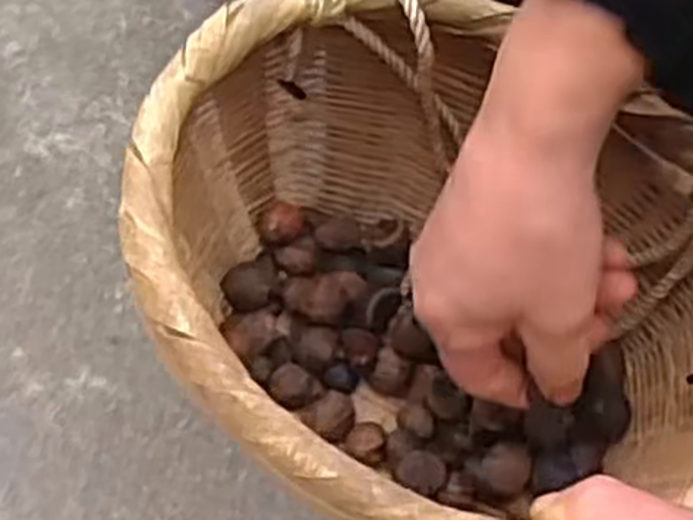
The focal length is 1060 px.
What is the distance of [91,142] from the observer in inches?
29.80

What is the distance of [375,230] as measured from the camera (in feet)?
1.689

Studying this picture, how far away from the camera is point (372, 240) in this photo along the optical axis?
0.510 meters

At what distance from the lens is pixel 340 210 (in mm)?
526

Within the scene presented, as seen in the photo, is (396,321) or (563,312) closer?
(563,312)

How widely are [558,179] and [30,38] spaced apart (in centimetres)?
55.3

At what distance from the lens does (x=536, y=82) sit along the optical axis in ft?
1.064

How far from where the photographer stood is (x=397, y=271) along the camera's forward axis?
1.698 ft

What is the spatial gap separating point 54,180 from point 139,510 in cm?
23.5

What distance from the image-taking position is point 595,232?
34.4 centimetres

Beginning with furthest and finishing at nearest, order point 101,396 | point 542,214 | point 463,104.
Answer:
point 101,396 → point 463,104 → point 542,214

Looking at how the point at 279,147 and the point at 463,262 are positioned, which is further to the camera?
the point at 279,147

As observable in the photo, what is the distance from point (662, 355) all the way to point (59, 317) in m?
0.428

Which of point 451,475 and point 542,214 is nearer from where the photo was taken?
point 542,214

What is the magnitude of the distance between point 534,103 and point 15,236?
0.503m

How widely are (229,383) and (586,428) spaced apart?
0.671 feet

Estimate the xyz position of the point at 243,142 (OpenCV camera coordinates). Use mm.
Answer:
(-45, -52, 471)

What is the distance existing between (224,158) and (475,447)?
0.175 meters

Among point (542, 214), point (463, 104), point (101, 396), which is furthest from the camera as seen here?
point (101, 396)

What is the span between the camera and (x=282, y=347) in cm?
51.8

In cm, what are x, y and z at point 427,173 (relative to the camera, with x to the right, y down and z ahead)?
(3.9, -4.1, 50.3)

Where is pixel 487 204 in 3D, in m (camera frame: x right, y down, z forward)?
(0.046, -0.018, 0.346)

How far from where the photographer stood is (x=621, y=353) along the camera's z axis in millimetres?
489
